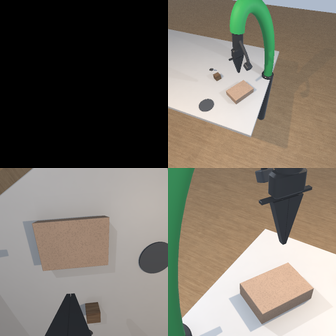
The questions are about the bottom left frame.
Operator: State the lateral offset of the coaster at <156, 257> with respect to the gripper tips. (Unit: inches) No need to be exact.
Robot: 8 inches right.
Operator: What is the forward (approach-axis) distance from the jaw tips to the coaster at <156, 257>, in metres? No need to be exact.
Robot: Approx. 0.18 metres.
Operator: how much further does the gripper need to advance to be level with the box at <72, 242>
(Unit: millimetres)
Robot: 140 millimetres or so.
